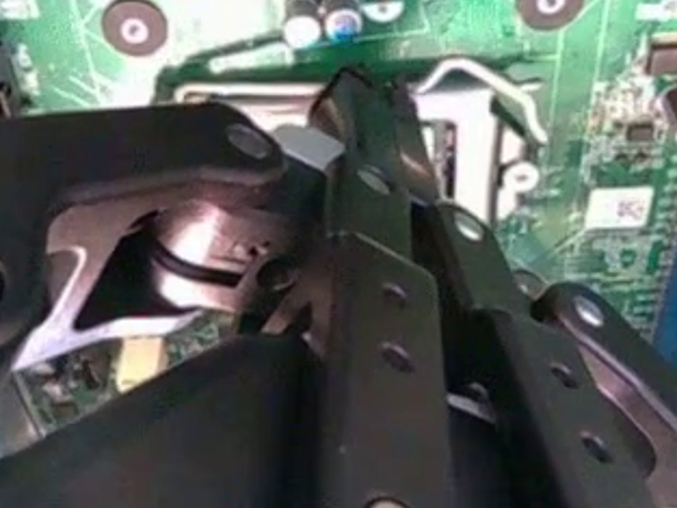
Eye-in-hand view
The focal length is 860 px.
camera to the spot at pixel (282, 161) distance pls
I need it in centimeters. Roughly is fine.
11 centimeters

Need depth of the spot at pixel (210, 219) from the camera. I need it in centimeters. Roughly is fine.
11 centimeters

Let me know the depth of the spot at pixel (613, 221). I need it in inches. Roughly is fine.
8 inches

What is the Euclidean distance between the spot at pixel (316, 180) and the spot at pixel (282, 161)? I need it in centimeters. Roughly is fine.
1 centimeter

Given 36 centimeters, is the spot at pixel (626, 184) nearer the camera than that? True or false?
true

